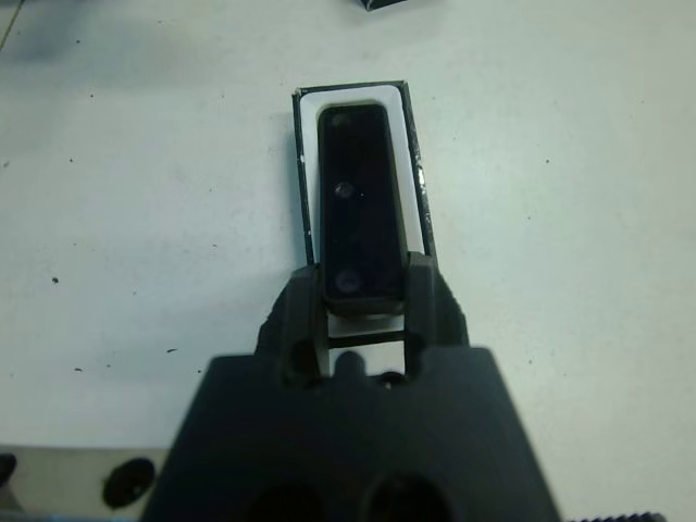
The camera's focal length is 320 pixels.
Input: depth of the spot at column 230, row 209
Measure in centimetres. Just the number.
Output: 16.3
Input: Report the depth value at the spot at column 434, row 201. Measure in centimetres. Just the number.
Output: 17.2
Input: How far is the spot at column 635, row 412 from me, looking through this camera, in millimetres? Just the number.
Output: 154
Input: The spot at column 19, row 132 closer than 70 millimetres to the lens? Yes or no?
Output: no
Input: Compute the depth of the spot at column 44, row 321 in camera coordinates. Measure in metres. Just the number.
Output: 0.147
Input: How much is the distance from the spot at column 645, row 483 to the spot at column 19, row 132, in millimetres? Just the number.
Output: 365
